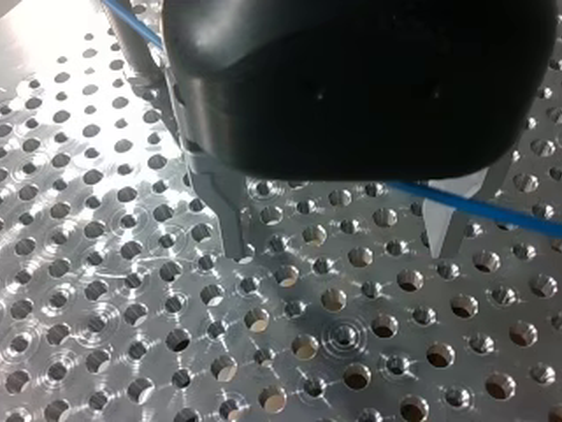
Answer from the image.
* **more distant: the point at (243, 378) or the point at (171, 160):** the point at (171, 160)
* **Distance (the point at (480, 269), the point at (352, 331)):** 2.1 inches
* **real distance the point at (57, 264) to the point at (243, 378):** 3.6 inches
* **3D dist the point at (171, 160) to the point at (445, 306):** 5.1 inches
